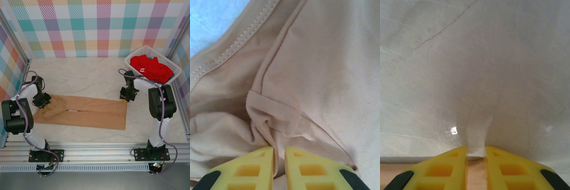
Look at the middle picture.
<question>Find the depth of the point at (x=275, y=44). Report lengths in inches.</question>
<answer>3.8 in.</answer>
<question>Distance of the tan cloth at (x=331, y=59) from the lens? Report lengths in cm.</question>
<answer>10.1 cm.</answer>
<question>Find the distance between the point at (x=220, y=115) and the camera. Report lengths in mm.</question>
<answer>100 mm.</answer>
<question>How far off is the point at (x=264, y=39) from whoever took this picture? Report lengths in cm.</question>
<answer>9.6 cm.</answer>
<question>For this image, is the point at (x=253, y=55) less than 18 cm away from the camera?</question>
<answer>Yes.</answer>
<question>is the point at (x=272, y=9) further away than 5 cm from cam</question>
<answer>Yes.</answer>
